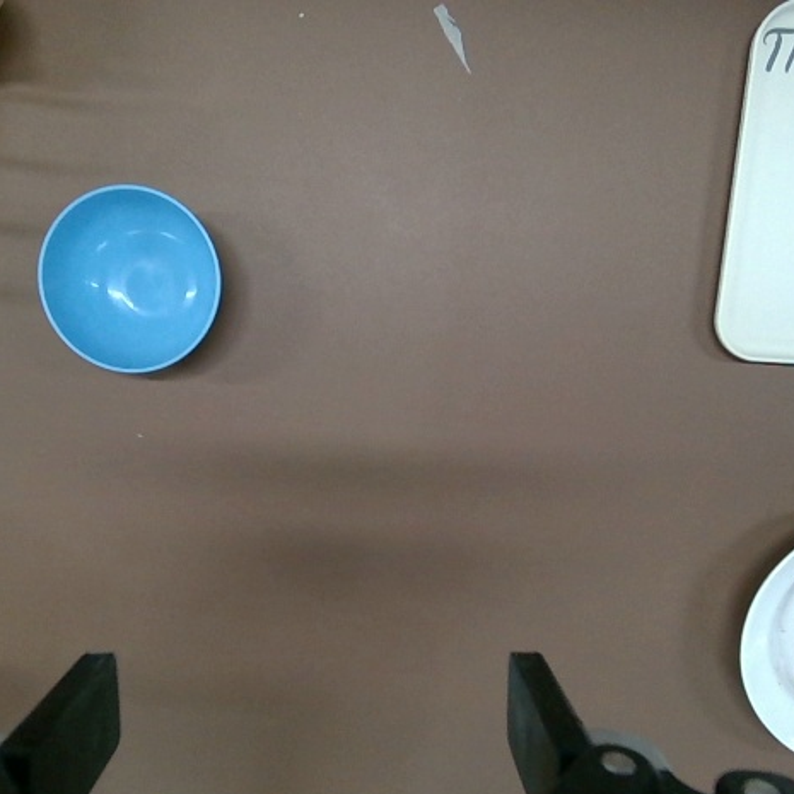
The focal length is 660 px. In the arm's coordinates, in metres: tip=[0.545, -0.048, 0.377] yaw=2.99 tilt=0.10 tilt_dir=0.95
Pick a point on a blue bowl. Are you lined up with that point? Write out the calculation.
Blue bowl: at (130, 280)
Going straight down, the gripper lands at: (365, 412)
Error right in the image: about -0.182 m
Error up in the image: about 0.109 m
Image right, in the arm's axes = (cos(yaw), sin(yaw)) = (cos(2.99), sin(2.99)) = (-0.989, 0.151)
Image up, in the arm's axes = (-sin(yaw), cos(yaw)) = (-0.151, -0.989)
Move = error right * image right + error up * image up = -0.182 * (-0.989, 0.151) + 0.109 * (-0.151, -0.989) = (0.164, -0.135) m
New position = tip + move = (0.545, -0.048) + (0.164, -0.135) = (0.709, -0.183) m
Length of the move = sqrt(0.164^2 + (-0.135)^2) = 0.212 m
Lined up (within 0.02 m)? 0.212 >= 0.02, so no
